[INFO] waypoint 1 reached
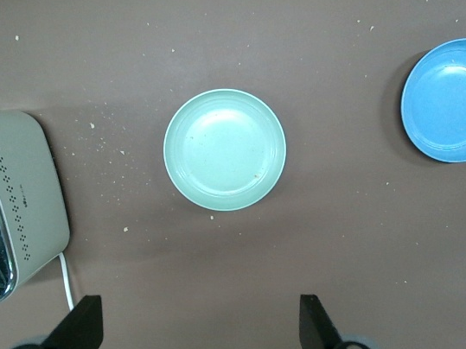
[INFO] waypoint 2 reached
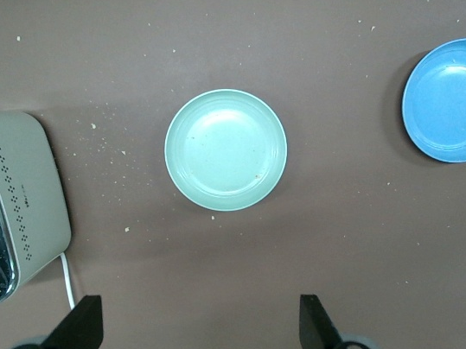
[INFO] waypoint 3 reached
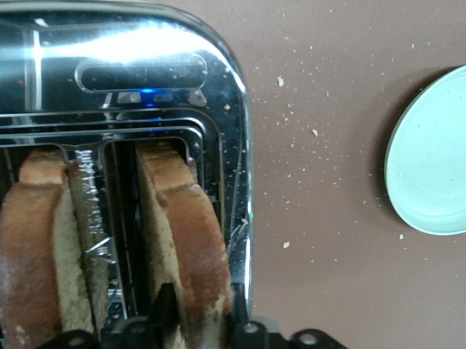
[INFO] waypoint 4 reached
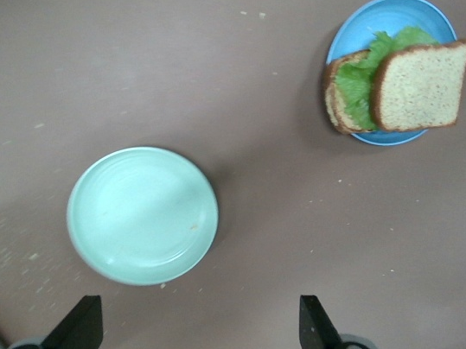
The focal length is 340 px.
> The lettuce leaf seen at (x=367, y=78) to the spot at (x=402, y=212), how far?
A string stretched from the lettuce leaf seen at (x=367, y=78) to the spot at (x=402, y=212) would measure 9.3 inches.
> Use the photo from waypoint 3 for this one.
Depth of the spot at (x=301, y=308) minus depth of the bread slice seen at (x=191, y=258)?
From the camera, the spot at (x=301, y=308) is more distant than the bread slice seen at (x=191, y=258) by 12.1 inches.
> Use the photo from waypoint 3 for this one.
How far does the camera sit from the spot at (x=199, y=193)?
The spot at (x=199, y=193) lies at roughly 5.2 inches from the camera.
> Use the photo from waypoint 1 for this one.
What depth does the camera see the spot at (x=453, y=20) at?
Measured from the camera, the spot at (x=453, y=20) is 21.6 inches away.
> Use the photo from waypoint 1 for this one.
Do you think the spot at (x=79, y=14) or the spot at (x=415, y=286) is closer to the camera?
Looking at the spot at (x=79, y=14) and the spot at (x=415, y=286), what sits nearer the lens is the spot at (x=79, y=14).
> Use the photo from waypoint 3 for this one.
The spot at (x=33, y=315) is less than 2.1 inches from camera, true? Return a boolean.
false
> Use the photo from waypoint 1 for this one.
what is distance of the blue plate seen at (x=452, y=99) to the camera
The z-distance from the camera to the blue plate seen at (x=452, y=99) is 22.0 inches.
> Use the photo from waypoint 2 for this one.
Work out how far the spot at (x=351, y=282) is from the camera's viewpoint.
In camera coordinates, the spot at (x=351, y=282) has a depth of 24.1 inches.
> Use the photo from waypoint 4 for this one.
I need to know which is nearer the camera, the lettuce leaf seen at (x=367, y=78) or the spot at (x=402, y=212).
In the depth comparison of the lettuce leaf seen at (x=367, y=78) and the spot at (x=402, y=212), the closer one is the lettuce leaf seen at (x=367, y=78).
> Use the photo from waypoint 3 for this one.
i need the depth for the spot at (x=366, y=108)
The scene depth at the spot at (x=366, y=108) is 14.0 inches.
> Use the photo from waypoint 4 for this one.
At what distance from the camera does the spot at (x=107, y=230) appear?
The distance between the camera and the spot at (x=107, y=230) comes out to 18.3 inches.
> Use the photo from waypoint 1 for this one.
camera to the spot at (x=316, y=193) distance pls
The camera sees the spot at (x=316, y=193) at a depth of 23.0 inches.
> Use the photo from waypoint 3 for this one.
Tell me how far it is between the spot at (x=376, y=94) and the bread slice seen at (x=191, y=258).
From the spot at (x=376, y=94) to the bread slice seen at (x=191, y=258) it is 12.0 inches.
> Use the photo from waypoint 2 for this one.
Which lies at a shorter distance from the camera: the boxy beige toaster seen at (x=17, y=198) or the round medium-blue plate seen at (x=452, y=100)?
Of the boxy beige toaster seen at (x=17, y=198) and the round medium-blue plate seen at (x=452, y=100), the lower depth value goes to the boxy beige toaster.
